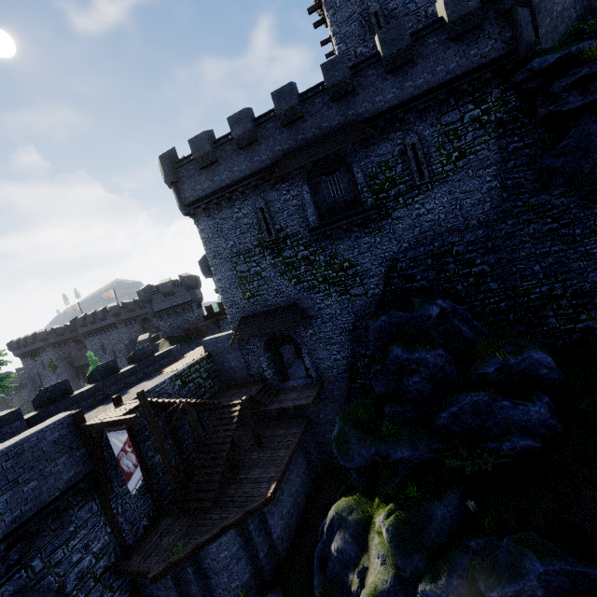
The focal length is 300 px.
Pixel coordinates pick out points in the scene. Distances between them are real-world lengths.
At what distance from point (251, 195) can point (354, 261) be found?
25.7 ft

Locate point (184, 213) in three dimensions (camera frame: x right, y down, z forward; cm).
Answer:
(-785, -587, 2052)

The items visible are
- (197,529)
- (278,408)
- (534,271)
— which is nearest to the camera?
(197,529)

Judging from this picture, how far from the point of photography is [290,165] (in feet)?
55.9

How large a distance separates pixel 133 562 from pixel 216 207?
745 inches

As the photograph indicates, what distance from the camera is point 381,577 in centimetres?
1110

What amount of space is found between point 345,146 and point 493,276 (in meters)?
10.3

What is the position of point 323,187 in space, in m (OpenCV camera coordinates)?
(1.49, -6.73, 18.03)

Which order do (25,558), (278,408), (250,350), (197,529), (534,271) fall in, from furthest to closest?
(250,350)
(278,408)
(534,271)
(197,529)
(25,558)

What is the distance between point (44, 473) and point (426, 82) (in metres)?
23.9

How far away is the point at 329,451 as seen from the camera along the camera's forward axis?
20781 mm

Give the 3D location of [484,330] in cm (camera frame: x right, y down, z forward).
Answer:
(930, 161, 1491)

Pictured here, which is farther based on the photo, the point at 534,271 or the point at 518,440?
the point at 534,271

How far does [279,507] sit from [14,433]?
13106 millimetres

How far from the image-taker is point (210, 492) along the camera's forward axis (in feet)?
48.5

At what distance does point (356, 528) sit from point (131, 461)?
9726mm

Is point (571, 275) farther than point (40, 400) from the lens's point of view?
No

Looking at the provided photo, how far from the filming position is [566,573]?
9.15m

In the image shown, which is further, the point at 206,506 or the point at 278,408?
the point at 278,408

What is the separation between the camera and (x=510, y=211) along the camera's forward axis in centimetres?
1499

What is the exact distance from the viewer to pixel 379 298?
705 inches

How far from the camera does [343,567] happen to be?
494 inches

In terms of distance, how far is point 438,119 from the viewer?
603 inches
